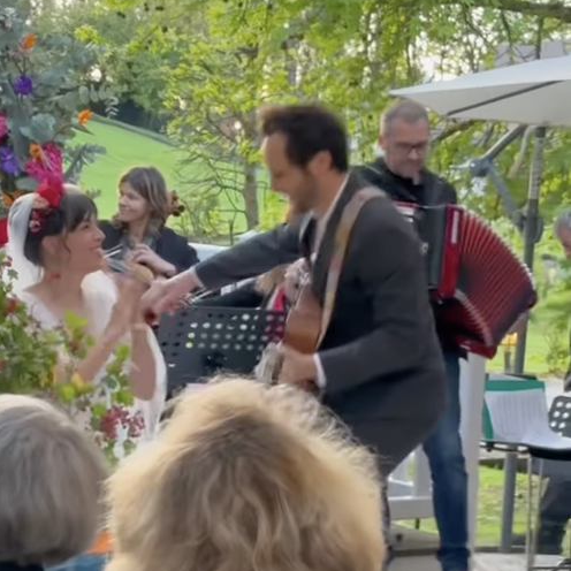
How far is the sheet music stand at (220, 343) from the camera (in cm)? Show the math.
Opposite edges: (160, 350), (285, 317)
Physical span: about 38.9 cm
Span in the image = sqrt((285 - 160)^2 + (350 - 317)^2) = 129 px
Focal length: about 1550 px
Distance from the camera = focal length * physical span / span in the image = 1550 * 38.9 / 129 = 467.4 cm
